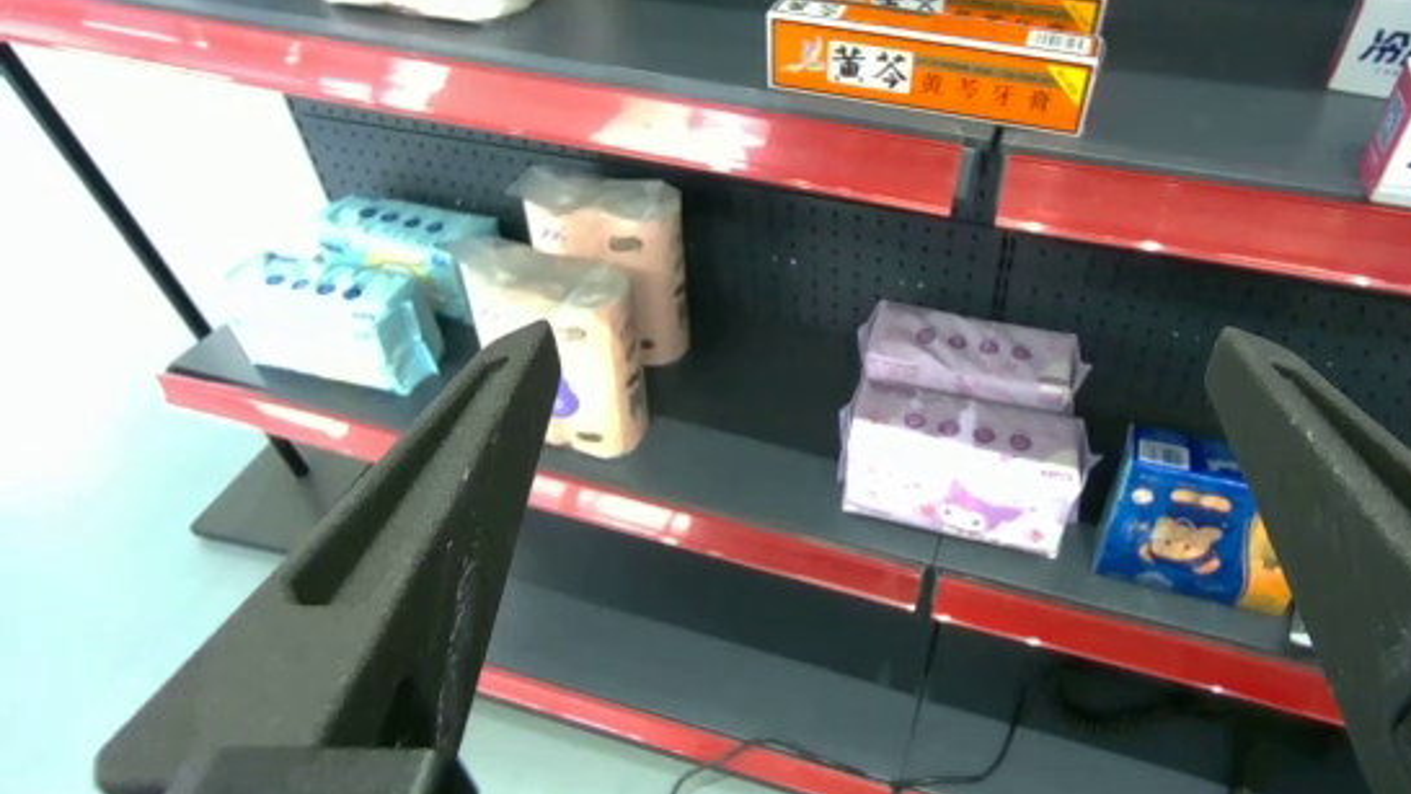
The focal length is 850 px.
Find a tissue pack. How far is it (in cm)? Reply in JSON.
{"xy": [329, 321], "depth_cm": 77.4}
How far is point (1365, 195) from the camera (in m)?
0.405
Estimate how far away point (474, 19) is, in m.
0.536
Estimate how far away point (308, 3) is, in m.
0.552
